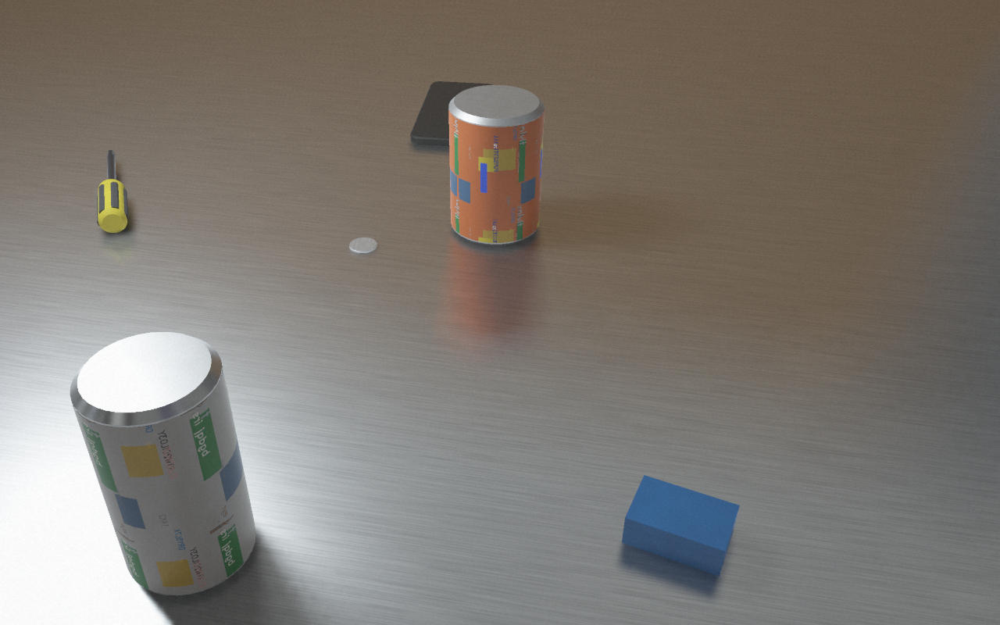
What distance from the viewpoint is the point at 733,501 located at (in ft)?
1.71

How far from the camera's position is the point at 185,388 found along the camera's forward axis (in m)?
0.41

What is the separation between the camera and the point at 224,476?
43.9cm

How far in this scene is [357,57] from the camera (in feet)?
3.58

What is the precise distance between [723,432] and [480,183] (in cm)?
27.2

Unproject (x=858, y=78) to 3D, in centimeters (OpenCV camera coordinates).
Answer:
(41.3, -26.9, 105.8)

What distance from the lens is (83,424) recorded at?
40.4 cm

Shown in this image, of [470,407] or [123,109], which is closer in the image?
[470,407]

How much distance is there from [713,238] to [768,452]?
0.826 ft

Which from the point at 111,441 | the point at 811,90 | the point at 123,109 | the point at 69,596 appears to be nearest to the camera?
the point at 111,441

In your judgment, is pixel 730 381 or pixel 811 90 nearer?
pixel 730 381

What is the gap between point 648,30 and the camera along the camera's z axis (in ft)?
3.89

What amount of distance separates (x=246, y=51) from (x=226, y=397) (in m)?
0.78

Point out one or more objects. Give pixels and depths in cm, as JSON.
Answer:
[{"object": "screwdriver", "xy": [112, 200], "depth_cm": 75.0}, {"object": "can", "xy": [166, 459], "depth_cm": 40.8}]

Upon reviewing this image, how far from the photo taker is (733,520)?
1.588ft

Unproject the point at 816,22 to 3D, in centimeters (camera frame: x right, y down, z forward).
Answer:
(42.1, -38.6, 122.2)

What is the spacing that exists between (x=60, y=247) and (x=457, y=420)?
380mm

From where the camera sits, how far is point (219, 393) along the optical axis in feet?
1.38
